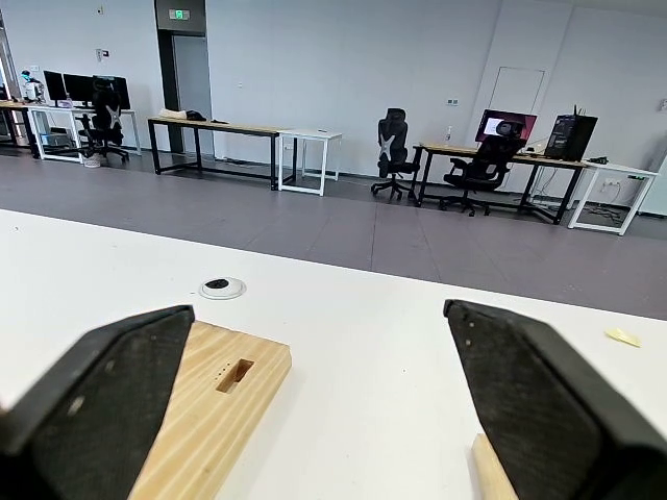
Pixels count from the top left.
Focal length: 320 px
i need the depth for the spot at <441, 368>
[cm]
The depth is 28.6 centimeters.
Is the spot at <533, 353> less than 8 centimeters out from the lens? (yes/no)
Yes
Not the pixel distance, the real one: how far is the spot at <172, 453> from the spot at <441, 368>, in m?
I'd say 0.219 meters.
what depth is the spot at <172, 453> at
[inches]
Around 6.9 inches.
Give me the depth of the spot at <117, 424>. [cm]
6.4 centimeters.
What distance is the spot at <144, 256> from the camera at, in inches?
It's 16.8 inches away.
